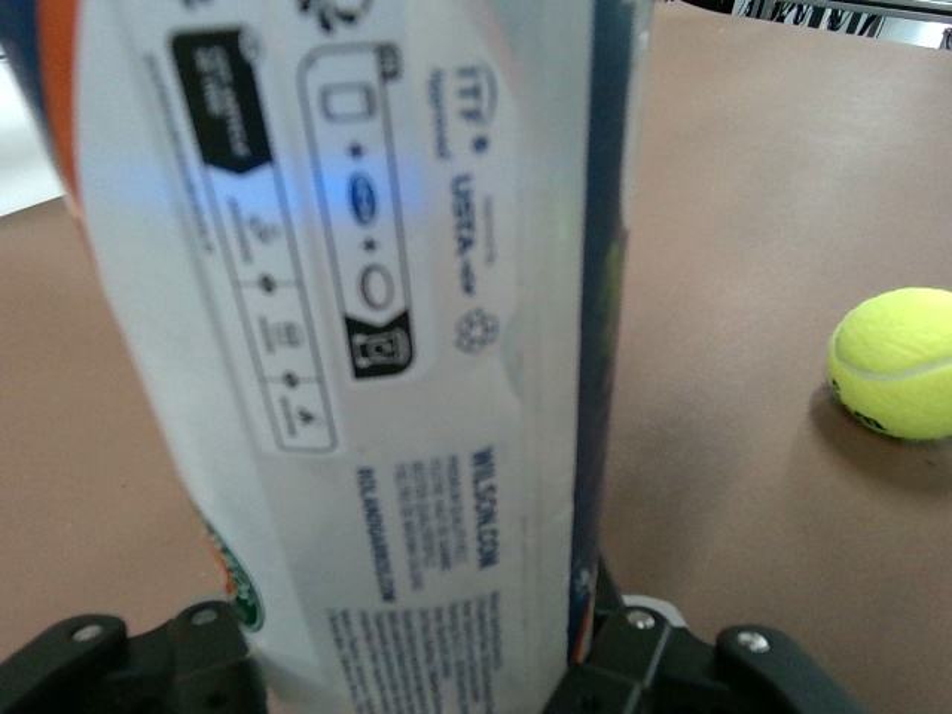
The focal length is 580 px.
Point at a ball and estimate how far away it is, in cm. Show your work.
Position in the image: (890, 348)
Edge pixels: (889, 292), (889, 435)
Size in the image = 435 - 292 = 143 px
True size ≈ 6.4 cm
Distance from the camera = focal length * true size / size in the image = 580 * 6.4 / 143 = 26.0 cm
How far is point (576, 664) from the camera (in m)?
0.09
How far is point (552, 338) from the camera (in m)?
0.07
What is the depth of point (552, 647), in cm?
9.7
